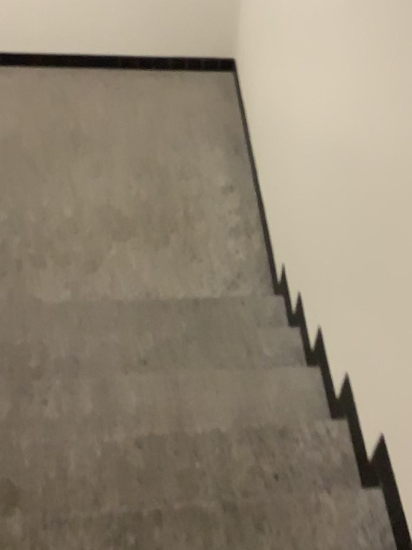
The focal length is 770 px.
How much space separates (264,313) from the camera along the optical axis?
3100mm

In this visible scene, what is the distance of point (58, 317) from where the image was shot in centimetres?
303

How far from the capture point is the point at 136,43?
14.5 feet

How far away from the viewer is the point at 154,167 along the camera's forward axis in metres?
3.98

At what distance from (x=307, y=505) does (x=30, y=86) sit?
10.4 feet

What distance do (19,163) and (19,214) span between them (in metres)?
0.37

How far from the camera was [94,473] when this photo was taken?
212cm

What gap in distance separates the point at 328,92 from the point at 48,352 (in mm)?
1339

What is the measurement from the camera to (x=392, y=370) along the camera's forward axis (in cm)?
191

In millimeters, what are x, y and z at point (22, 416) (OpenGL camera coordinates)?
(-557, -431, -2414)

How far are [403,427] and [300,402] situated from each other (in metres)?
0.66

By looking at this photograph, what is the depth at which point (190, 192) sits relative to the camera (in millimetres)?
3857

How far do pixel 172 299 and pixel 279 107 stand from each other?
0.94 metres

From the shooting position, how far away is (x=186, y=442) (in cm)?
227

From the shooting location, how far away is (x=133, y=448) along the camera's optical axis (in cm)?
223

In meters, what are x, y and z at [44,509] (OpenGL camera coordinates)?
(-0.40, -0.58, -1.97)

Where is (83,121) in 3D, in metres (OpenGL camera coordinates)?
(-0.67, 0.84, -4.19)
